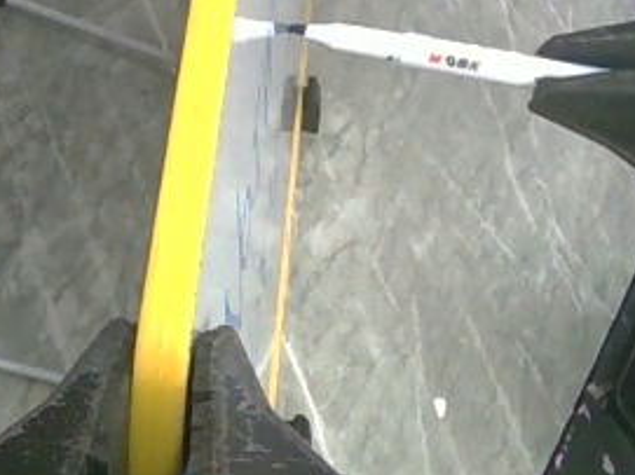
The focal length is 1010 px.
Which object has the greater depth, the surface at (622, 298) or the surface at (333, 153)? surface at (622, 298)
